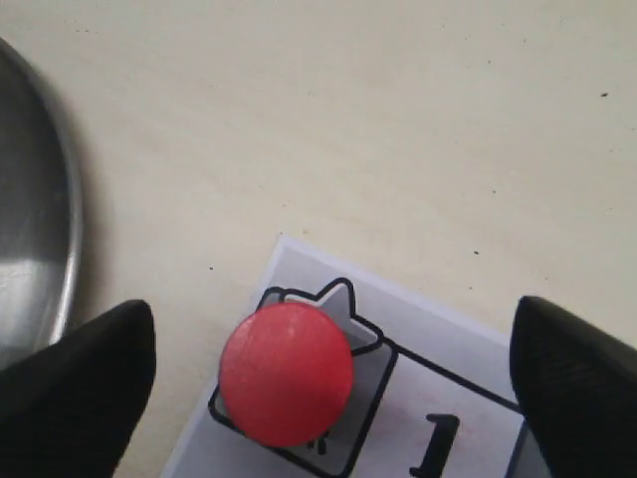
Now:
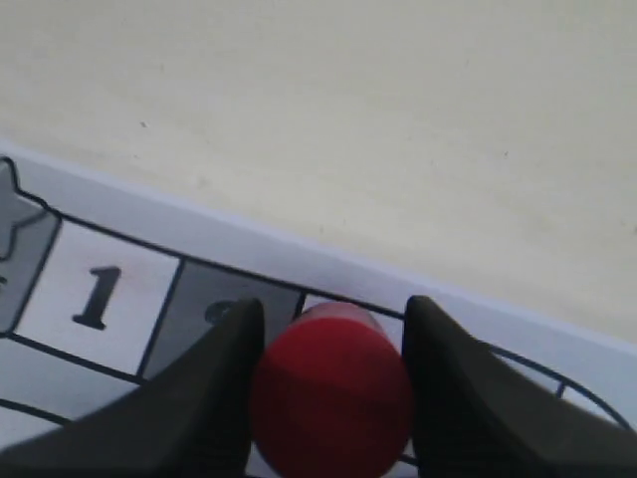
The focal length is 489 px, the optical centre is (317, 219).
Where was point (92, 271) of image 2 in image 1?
[428, 417]
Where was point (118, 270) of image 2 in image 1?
[457, 420]
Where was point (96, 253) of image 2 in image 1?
[433, 397]
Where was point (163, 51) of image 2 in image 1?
[495, 187]
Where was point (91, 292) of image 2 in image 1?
[429, 443]
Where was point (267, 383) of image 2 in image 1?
moved
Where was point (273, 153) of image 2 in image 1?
[622, 307]
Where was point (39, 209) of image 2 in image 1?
[374, 338]
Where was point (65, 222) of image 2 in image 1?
[400, 356]
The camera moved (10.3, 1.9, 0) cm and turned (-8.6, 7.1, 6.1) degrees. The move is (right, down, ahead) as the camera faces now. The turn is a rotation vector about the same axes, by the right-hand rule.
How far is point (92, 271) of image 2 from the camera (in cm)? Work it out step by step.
Same point in image 1: (428, 417)
Lens distortion: small
Without the rotation = (428, 417) rotated by (8.6, -7.1, -6.1) degrees = (377, 324)
Disparity in x = 377 - 92 = 285 px
Pixels from centre = 377 - 317 = 60 px
Depth = (focal length * move right - pixels from centre * move ahead) / disparity = (489 * 10.3 - 60 * 0) / 285 = (5036.7 - 0) / 285 = 5036.7 / 285 = 17.7 cm
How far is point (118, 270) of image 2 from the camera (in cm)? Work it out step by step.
Same point in image 1: (457, 420)
Lens distortion: small
Without the rotation = (457, 420) rotated by (8.6, -7.1, -6.1) degrees = (404, 323)
Disparity in x = 404 - 118 = 286 px
Pixels from centre = 404 - 317 = 87 px
Depth = (focal length * move right - pixels from centre * move ahead) / disparity = (489 * 10.3 - 87 * 0) / 286 = (5036.7 - 0) / 286 = 5036.7 / 286 = 17.6 cm
